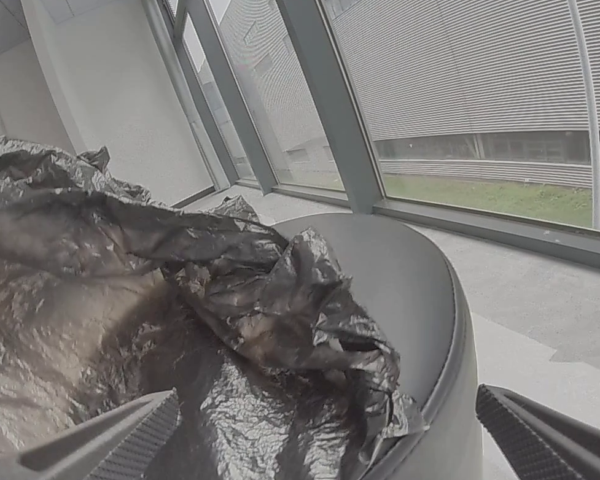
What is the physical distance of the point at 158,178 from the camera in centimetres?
311.6

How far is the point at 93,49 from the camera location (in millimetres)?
2554

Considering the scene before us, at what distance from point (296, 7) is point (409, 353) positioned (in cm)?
135.4

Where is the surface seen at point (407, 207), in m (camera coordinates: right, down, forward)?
(0.420, -0.126, 1.195)

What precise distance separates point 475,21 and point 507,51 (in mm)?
113

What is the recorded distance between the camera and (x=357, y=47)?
1035mm

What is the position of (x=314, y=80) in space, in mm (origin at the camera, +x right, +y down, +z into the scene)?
(50, -631, 1177)

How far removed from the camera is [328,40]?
1.15 m

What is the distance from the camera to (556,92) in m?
0.54

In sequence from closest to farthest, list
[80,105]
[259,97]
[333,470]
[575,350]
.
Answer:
[333,470], [575,350], [259,97], [80,105]

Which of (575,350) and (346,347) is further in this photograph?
(575,350)

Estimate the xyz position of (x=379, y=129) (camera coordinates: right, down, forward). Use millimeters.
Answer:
(308, -432, 1180)

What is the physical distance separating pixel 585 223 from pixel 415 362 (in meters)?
0.83

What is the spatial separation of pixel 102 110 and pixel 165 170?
0.88m

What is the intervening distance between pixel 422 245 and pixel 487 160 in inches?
31.14

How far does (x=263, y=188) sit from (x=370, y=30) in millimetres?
1634

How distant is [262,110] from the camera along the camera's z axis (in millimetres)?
2020

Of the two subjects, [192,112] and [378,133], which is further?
[192,112]

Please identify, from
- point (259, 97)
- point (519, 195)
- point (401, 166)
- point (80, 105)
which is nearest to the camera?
point (519, 195)

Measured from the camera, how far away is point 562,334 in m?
0.49

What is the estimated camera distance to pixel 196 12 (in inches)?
77.01

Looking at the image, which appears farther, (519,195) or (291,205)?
(291,205)

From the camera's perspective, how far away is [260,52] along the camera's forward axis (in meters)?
1.66
